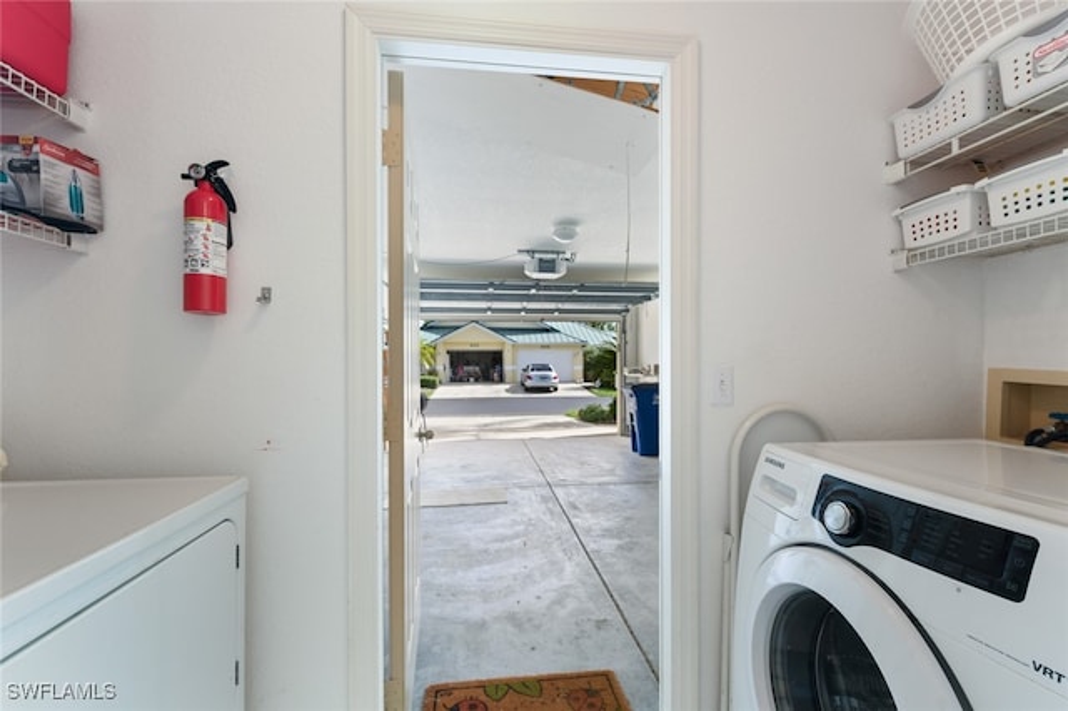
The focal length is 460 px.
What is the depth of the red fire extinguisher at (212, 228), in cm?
110.0
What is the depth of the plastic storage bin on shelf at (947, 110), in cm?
120.6
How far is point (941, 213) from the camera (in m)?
1.257
